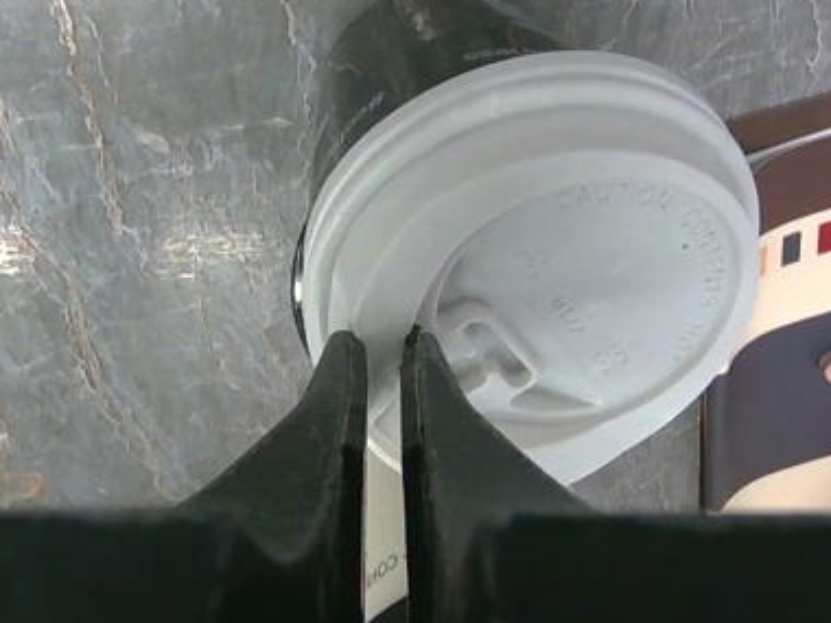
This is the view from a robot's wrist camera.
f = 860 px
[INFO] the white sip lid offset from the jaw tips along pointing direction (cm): 1
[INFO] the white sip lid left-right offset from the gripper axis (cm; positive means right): +3
